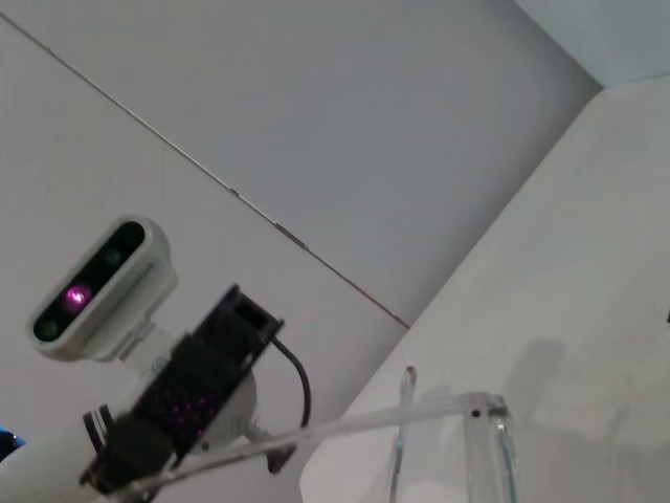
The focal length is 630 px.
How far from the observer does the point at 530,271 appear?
2.051 ft

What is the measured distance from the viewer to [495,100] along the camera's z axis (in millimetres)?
740

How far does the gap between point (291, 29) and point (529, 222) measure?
0.334 metres

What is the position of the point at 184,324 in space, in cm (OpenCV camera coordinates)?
(-18.2, 8.2, 73.7)

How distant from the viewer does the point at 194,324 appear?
739mm

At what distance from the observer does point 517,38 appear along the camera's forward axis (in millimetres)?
729

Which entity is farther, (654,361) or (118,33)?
(118,33)

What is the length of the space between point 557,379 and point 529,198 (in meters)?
0.296

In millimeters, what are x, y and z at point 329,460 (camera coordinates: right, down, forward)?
(-15, 238, 733)

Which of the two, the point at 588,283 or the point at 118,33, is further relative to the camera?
the point at 118,33

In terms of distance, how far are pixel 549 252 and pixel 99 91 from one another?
1.621 feet

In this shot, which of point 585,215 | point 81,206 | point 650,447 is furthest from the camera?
point 81,206

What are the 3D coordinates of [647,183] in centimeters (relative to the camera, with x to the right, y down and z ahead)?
(26.5, -6.0, 55.6)

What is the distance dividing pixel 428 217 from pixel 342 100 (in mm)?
170

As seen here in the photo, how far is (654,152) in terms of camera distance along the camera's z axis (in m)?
0.575

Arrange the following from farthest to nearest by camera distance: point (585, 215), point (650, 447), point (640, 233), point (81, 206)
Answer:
point (81, 206) → point (585, 215) → point (640, 233) → point (650, 447)

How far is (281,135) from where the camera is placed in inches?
28.11

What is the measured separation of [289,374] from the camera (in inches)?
30.20

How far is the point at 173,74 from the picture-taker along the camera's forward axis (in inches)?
27.06

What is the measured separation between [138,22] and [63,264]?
0.274 m

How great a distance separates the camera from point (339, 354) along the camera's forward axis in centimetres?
77.1

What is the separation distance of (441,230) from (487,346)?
0.640 feet

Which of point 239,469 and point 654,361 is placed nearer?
point 654,361
